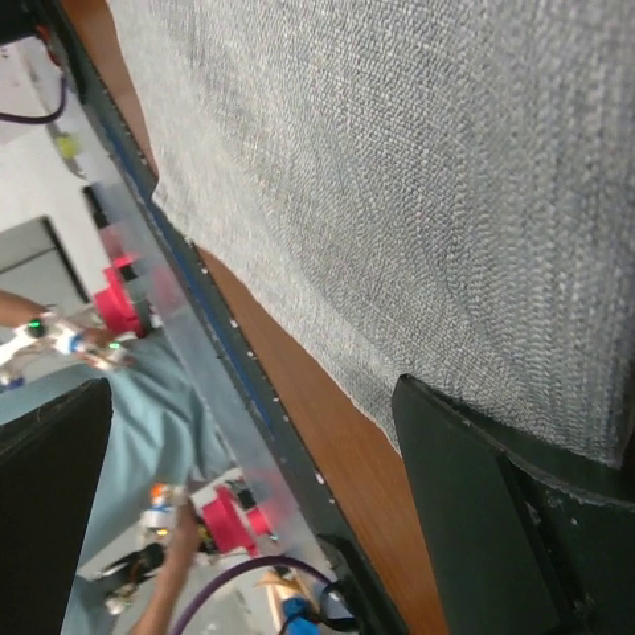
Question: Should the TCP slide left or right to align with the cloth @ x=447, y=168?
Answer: right

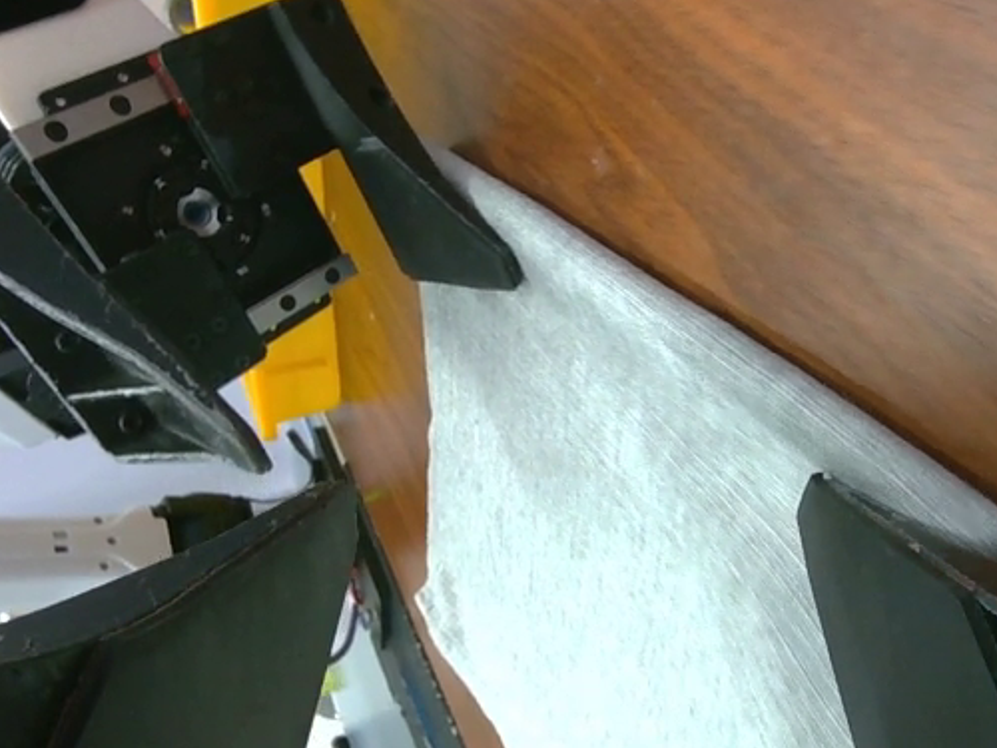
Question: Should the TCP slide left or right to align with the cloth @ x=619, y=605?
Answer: right

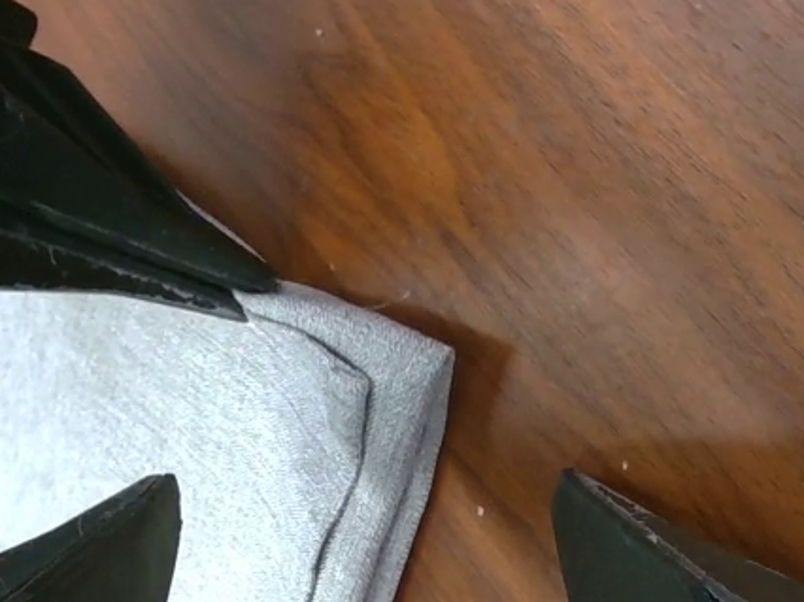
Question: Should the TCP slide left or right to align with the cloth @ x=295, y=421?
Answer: left

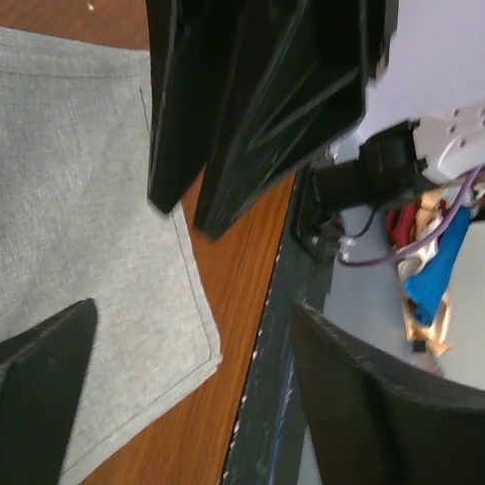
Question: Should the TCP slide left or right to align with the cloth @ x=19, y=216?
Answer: left

